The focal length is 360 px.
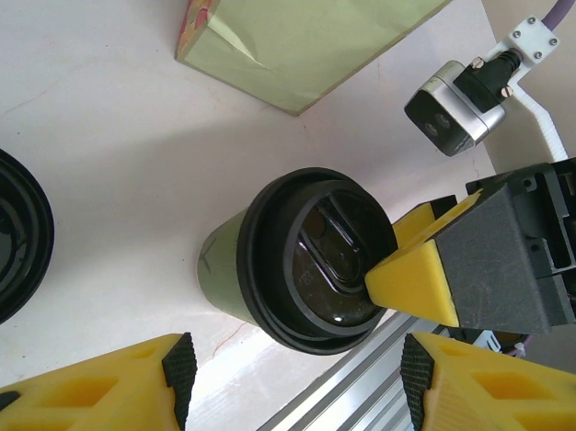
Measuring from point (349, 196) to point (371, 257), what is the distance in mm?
31

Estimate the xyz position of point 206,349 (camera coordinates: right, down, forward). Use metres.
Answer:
(-0.055, 0.090, 0.242)

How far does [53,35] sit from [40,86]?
3.6 centimetres

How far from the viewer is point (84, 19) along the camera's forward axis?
23.6cm

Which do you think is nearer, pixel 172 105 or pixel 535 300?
pixel 535 300

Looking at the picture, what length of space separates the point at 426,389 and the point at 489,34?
2.115 feet

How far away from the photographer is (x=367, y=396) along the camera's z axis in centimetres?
31.0

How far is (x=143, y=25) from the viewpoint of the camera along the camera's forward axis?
257mm

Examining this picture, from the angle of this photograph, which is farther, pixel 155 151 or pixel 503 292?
pixel 155 151

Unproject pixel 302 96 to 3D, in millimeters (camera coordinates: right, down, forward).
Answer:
(11, -94, 284)

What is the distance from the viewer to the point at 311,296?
148mm

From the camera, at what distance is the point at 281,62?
247 mm

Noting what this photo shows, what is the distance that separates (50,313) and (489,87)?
25.5 cm

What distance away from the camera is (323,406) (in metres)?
0.284

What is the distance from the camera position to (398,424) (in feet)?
1.061

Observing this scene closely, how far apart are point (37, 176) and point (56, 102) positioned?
48 millimetres

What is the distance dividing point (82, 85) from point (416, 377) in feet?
0.811

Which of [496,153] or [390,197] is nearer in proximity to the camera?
[496,153]

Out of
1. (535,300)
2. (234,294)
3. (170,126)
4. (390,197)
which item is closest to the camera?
(535,300)

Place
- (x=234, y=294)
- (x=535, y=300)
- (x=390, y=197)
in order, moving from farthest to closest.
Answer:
(x=390, y=197) → (x=234, y=294) → (x=535, y=300)

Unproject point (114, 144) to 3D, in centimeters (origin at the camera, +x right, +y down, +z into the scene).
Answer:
(-11.2, -4.6, 23.3)

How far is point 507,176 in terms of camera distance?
5.78 inches

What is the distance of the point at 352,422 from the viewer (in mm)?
297
